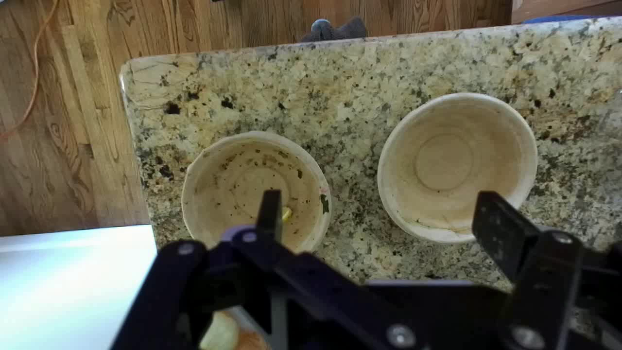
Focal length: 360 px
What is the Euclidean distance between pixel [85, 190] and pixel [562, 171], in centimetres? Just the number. 185.0
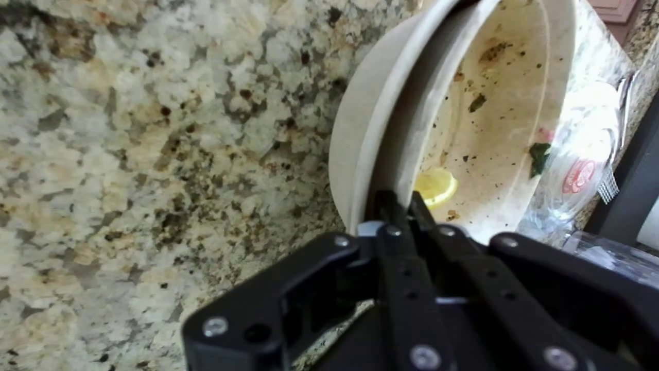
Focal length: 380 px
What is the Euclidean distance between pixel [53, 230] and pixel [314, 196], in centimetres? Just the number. 14.6
